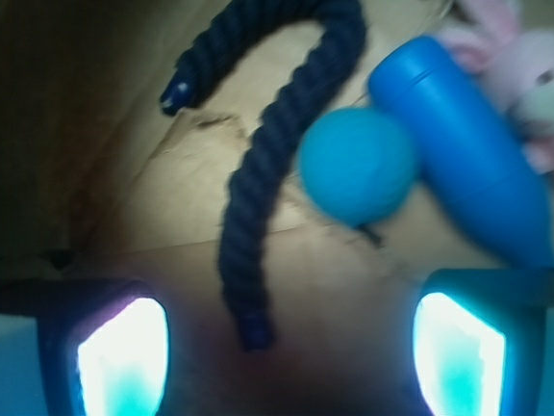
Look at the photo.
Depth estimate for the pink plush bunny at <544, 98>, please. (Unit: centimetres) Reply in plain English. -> Relative to the camera, the pink plush bunny at <544, 98> sits at a depth of 9.9 centimetres.
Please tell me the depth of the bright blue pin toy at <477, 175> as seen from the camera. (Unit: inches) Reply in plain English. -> From the lens, the bright blue pin toy at <477, 175> is about 4.1 inches away.
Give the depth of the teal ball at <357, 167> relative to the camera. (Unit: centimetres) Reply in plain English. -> Looking through the camera, the teal ball at <357, 167> is about 10.0 centimetres away.
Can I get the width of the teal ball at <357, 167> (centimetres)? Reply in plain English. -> Edge to edge, the teal ball at <357, 167> spans 3.9 centimetres.
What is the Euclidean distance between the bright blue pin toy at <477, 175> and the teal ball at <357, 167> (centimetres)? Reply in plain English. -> The real-world distance between the bright blue pin toy at <477, 175> and the teal ball at <357, 167> is approximately 4.2 centimetres.
